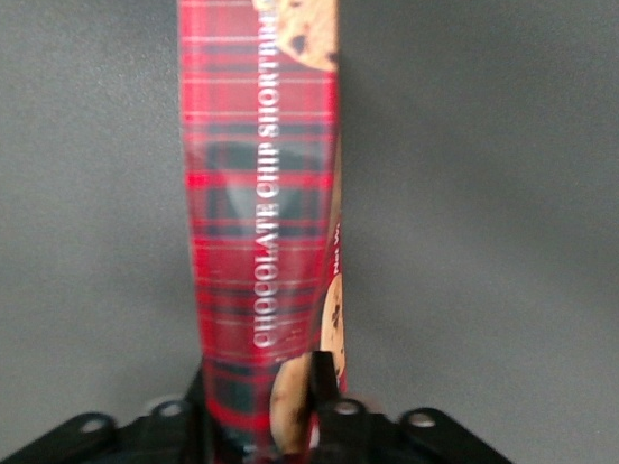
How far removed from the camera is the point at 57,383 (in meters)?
0.195

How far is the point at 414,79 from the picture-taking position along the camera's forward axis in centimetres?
19.6

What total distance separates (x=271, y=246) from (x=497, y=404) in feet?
0.561

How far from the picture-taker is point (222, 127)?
0.104 m

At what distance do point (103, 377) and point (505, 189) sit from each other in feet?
0.675

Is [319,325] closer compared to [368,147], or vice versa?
[319,325]

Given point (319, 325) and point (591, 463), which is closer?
point (319, 325)

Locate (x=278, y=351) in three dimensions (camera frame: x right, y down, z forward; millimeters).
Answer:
(-8, 33, 119)

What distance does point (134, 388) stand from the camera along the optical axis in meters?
0.198

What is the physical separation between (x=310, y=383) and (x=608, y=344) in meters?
0.177

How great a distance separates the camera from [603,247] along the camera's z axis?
216 millimetres

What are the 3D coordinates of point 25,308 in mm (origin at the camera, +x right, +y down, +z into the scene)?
(-127, 34, 190)

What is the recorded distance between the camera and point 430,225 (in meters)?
0.205

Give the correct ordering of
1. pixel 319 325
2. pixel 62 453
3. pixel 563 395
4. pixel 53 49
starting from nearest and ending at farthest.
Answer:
1. pixel 62 453
2. pixel 319 325
3. pixel 53 49
4. pixel 563 395

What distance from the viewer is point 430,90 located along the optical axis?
19.7 centimetres

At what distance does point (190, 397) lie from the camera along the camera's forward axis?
126 mm

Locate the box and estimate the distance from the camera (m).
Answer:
[260, 178], 0.108 m

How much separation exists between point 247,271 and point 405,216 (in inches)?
4.34
